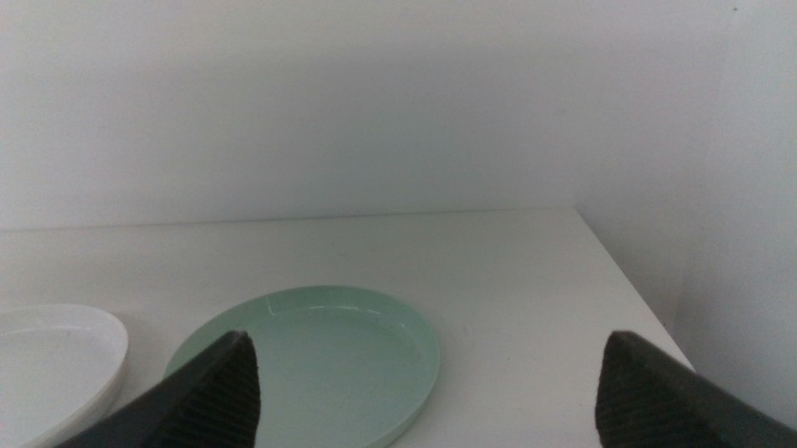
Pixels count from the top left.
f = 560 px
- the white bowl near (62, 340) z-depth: 44.4 centimeters
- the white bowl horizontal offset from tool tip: 27.1 centimeters left
